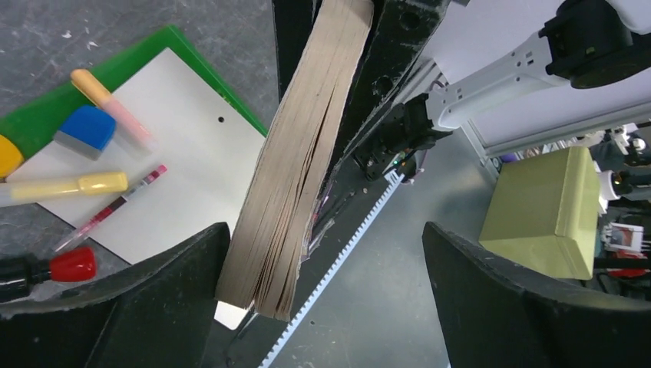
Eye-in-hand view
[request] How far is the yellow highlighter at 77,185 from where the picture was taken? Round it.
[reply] About 0.36m.
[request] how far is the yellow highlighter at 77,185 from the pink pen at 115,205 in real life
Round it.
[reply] I'd say 0.04m.
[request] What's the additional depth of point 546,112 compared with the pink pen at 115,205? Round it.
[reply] Point 546,112 sits 0.39m further back.
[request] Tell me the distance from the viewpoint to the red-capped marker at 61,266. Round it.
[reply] Estimated at 0.33m.
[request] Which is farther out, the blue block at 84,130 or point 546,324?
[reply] The blue block at 84,130.
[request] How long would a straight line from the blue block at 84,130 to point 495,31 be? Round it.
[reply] Approximately 0.78m.
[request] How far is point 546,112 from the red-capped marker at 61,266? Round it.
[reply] approx 0.92m
